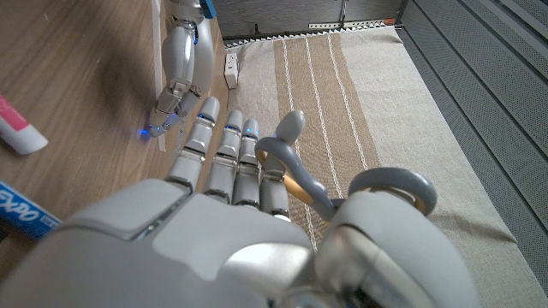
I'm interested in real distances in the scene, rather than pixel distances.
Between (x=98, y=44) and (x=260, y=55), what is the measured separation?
2.513 feet

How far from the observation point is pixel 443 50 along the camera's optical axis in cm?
146.2

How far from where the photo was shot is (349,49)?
0.897 m

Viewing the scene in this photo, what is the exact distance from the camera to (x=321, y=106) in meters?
0.753

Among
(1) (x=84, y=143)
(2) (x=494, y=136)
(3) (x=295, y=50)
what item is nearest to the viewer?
(1) (x=84, y=143)

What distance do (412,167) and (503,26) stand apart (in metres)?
1.200

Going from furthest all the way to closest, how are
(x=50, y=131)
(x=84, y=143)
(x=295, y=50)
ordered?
(x=295, y=50), (x=84, y=143), (x=50, y=131)

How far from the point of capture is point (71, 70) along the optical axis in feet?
0.674

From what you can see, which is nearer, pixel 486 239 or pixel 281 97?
pixel 486 239

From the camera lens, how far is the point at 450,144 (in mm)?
647

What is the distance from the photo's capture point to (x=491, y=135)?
1.149m

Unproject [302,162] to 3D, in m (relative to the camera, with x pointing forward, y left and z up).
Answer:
(0.654, -0.086, -0.005)

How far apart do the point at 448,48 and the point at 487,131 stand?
0.669 m

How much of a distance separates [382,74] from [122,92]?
89.5 cm

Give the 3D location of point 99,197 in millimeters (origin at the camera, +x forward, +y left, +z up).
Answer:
(225, 211, -40)

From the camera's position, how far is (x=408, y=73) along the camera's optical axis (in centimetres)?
80.6

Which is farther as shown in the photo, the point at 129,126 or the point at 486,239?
the point at 486,239

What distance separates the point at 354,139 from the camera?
680mm

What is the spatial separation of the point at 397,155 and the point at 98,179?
746 mm

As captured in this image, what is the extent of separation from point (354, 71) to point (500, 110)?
3.324ft

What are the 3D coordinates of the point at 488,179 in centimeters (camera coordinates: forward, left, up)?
(112.4, -124.5, -10.2)

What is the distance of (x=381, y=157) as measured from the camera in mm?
642

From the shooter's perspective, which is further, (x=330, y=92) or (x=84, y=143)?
(x=330, y=92)
